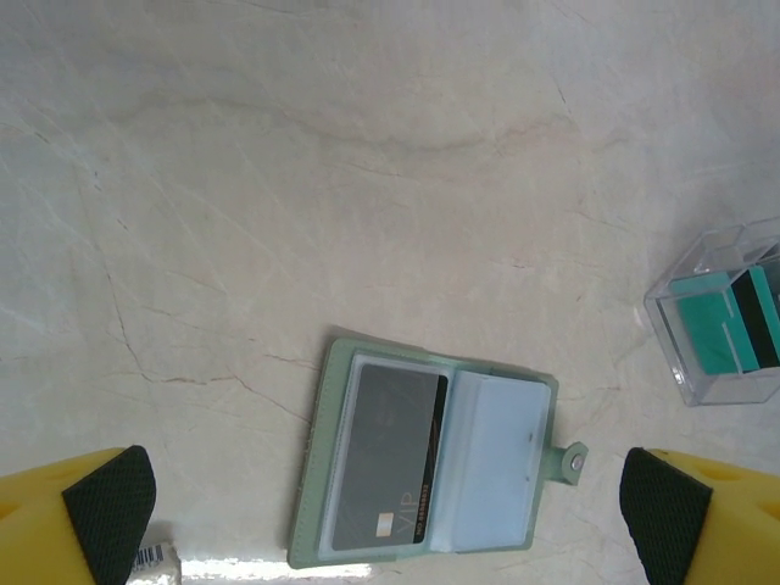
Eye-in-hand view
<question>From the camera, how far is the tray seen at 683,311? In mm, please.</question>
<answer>356 mm.</answer>
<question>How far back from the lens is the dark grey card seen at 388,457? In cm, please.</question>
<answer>Estimated at 23.2 cm.</answer>
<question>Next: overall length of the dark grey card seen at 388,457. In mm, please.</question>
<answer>It's about 85 mm long.</answer>
